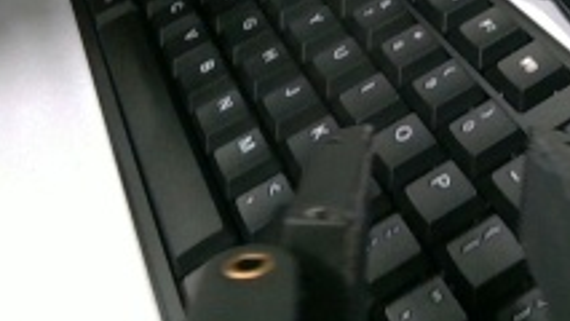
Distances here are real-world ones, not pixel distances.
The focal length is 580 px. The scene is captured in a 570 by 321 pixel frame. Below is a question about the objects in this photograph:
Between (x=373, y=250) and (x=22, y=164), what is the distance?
140 mm

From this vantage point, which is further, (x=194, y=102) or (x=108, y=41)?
(x=108, y=41)

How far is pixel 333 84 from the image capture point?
6.69 inches

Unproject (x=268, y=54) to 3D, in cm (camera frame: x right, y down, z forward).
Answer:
(-0.4, -3.3, 18.6)

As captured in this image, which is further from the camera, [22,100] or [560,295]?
[22,100]

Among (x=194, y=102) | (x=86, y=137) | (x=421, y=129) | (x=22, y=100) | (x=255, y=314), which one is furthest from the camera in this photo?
(x=22, y=100)

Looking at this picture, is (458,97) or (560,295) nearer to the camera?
(560,295)

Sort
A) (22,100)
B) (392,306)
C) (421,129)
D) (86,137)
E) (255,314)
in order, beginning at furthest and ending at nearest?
(22,100)
(86,137)
(421,129)
(392,306)
(255,314)

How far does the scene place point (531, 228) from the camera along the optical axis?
0.296 ft

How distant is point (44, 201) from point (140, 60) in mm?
55

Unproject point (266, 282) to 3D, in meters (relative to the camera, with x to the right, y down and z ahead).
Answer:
(-0.002, 0.014, 0.068)

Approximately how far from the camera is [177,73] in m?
0.196

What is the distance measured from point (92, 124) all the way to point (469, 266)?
14.9 centimetres

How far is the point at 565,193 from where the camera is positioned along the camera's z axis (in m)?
0.075

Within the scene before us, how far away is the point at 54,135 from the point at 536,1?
17.7cm

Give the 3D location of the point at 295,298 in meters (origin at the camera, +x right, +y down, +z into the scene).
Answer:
(0.002, 0.015, 0.066)

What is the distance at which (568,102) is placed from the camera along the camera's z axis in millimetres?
140

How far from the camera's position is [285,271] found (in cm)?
7.0

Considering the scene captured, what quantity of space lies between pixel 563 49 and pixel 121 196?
14.1 cm

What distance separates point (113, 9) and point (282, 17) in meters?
0.072

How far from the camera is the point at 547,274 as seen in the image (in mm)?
83

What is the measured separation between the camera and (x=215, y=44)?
203 millimetres

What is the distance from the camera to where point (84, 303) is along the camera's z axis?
0.176m
